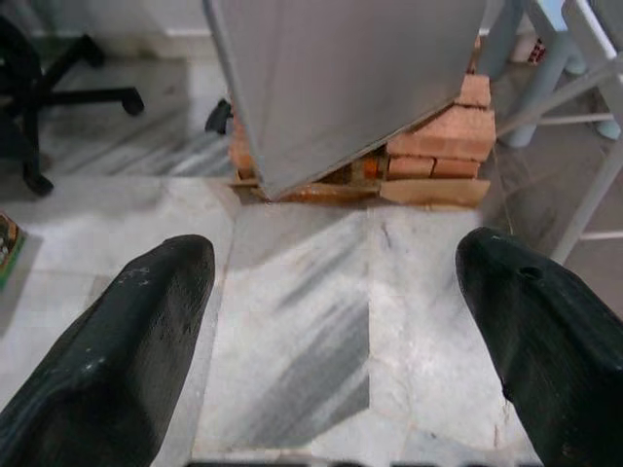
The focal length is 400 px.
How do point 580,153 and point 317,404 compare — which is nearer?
point 317,404

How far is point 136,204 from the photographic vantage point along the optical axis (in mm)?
980

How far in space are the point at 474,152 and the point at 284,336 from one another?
534mm

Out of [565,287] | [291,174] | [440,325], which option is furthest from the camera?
[440,325]

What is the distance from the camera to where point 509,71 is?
1061 millimetres

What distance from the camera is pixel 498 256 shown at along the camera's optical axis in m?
0.082

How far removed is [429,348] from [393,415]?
0.143 m

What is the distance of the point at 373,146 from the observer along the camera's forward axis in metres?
0.728

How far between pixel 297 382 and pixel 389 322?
21.7 cm

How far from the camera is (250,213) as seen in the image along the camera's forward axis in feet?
3.079

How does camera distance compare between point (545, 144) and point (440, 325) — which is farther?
point (545, 144)

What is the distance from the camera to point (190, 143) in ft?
3.497

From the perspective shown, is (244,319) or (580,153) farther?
(580,153)

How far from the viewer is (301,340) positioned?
31.05 inches

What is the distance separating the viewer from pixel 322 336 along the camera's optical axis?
788mm

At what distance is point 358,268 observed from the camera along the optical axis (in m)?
0.849

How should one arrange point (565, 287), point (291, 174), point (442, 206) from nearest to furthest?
point (565, 287) < point (291, 174) < point (442, 206)

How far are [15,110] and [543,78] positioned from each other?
1.274 m

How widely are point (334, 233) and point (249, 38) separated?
1.681 ft

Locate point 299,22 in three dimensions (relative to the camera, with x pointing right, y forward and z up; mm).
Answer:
(-19, 469, 255)

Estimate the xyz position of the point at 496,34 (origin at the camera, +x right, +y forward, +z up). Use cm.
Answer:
(44.8, 95.4, 49.2)

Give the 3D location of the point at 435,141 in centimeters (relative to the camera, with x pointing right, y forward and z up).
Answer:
(24.4, 79.2, 18.8)
